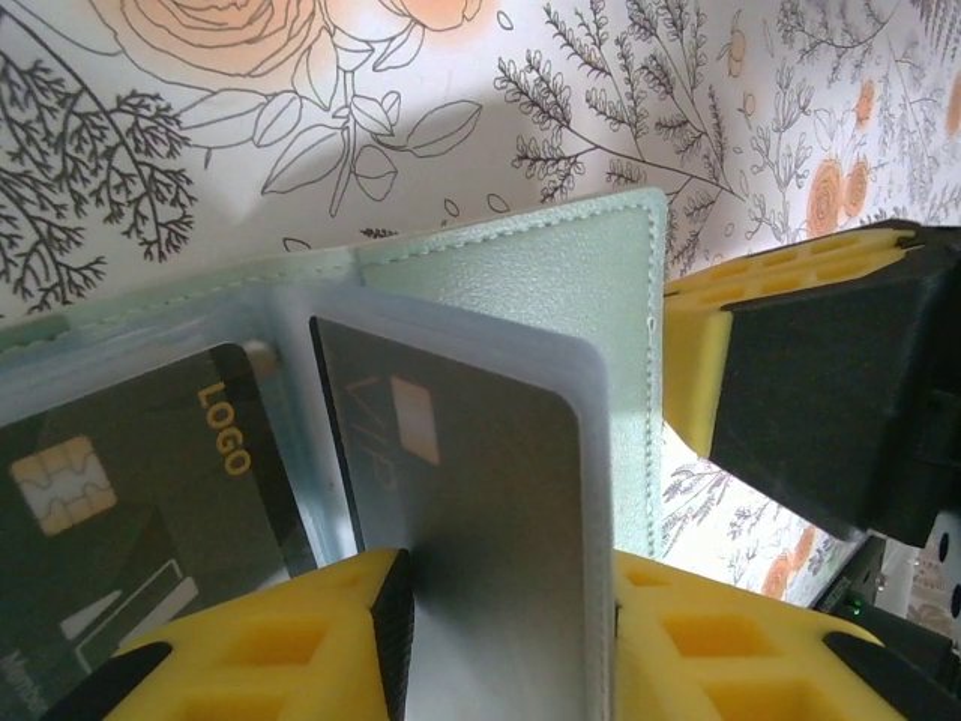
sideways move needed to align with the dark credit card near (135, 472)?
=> 2.0 inches left
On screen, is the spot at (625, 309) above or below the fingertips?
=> above
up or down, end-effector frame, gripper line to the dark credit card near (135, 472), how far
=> 0.9 inches up
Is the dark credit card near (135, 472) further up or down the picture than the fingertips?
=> up
